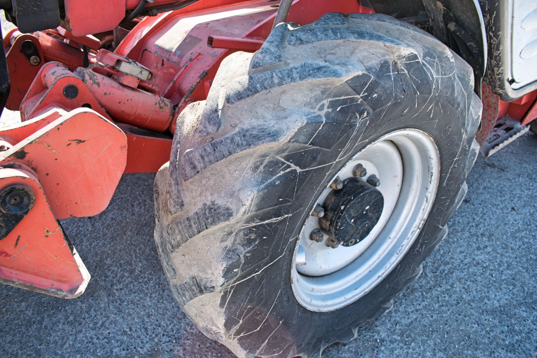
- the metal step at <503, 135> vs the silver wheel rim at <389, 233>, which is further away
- the metal step
